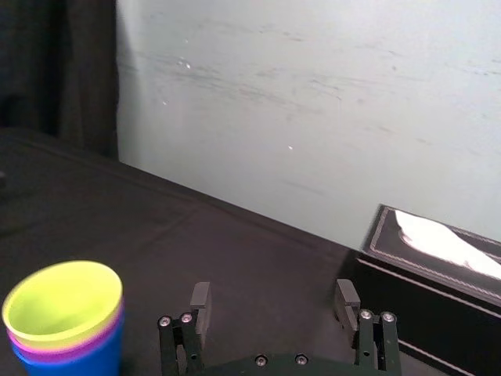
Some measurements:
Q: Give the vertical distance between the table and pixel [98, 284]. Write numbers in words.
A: four inches
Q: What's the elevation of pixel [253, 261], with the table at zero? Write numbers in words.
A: zero inches
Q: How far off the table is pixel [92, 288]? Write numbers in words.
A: three inches
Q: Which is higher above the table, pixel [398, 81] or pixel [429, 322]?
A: pixel [398, 81]
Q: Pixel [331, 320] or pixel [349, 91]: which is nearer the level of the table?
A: pixel [331, 320]
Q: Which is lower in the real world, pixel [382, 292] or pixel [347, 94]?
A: pixel [382, 292]
